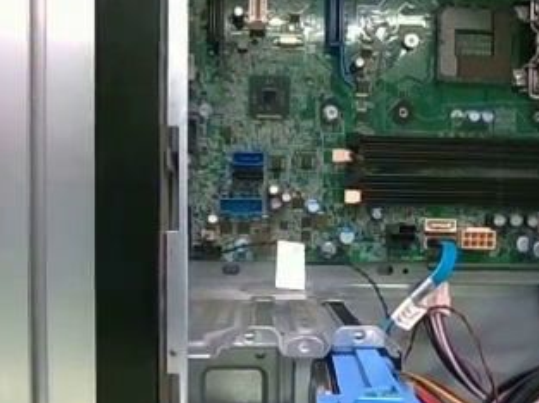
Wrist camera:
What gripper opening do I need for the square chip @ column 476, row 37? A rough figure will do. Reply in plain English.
Just about 4 cm.
